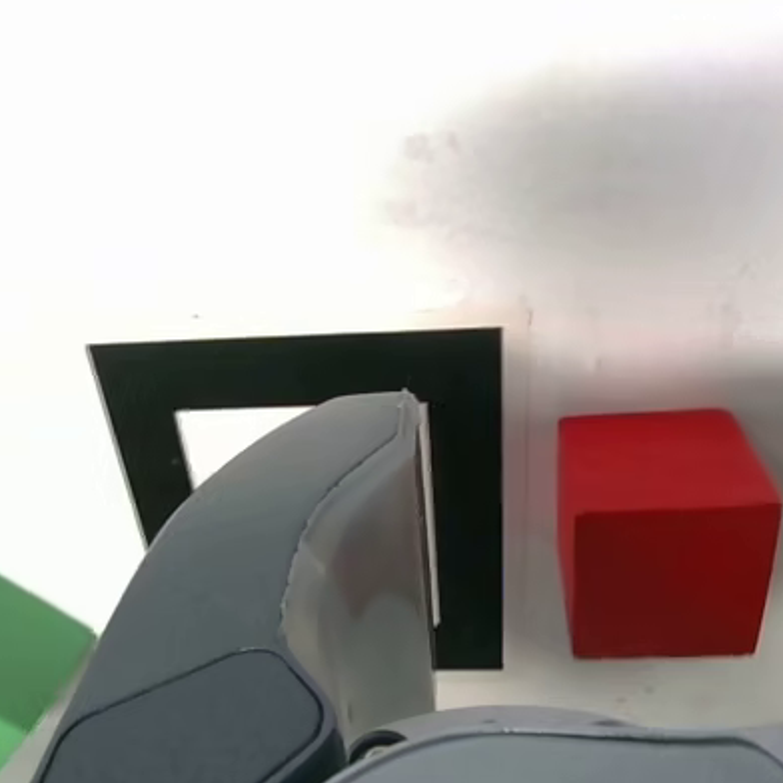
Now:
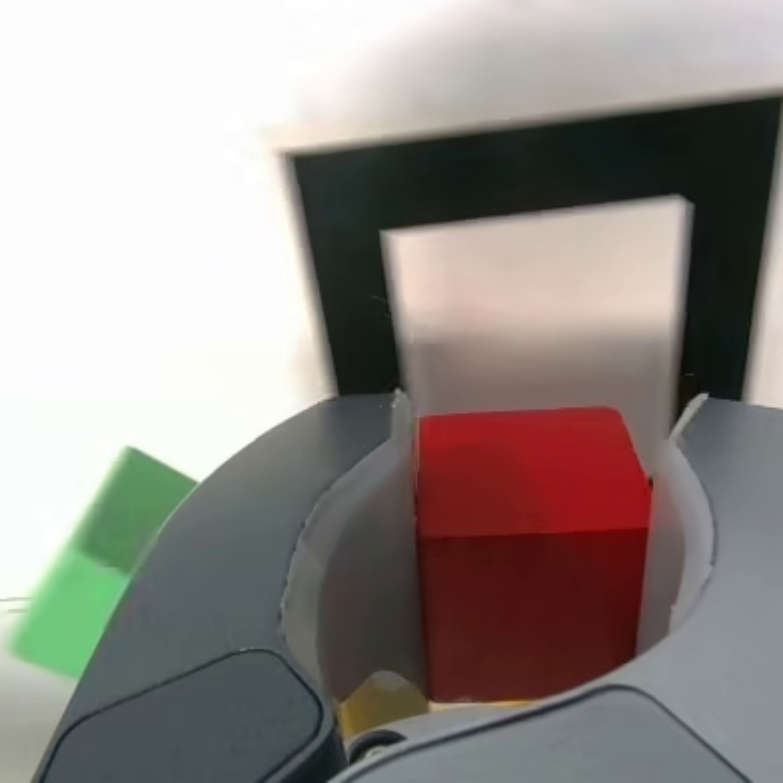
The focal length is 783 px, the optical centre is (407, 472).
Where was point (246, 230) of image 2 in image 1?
[58, 399]
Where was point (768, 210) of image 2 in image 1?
[494, 416]
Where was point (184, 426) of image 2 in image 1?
[17, 546]
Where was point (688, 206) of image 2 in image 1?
[425, 408]
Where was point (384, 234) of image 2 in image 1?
[177, 413]
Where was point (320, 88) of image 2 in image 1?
[110, 298]
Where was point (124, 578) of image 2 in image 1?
out of view
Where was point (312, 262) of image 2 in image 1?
[114, 427]
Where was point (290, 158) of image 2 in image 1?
[90, 348]
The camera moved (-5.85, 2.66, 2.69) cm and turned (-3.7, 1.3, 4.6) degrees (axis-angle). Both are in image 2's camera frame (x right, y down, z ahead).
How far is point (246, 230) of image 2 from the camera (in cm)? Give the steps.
Match in image 1: (58, 399)
Lens distortion: small
Corrected for the turn = (58, 399) rotated by (3.7, -1.3, -4.6) degrees = (27, 376)
Disparity in x = 27 - 246 = -219 px
Pixels from centre = 27 - 407 = -380 px
Depth = (focal length · move right - pixels from centre · move ahead) / disparity = (783 · (-5.85) - (-380) · 2.69) / (-219) = (-4580.55 - (-1022.2)) / (-219) = -3558.35 / (-219) = 16.2 cm
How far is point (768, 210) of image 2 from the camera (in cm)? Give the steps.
Match in image 1: (494, 416)
Lens distortion: small
Corrected for the turn = (494, 416) rotated by (3.7, -1.3, -4.6) degrees = (470, 359)
Disparity in x = 470 - 768 = -298 px
Pixels from centre = 470 - 407 = 63 px
Depth = (focal length · move right - pixels from centre · move ahead) / disparity = (783 · (-5.85) - 63 · 2.69) / (-298) = (-4580.55 - 169.47) / (-298) = -4750.02 / (-298) = 15.9 cm
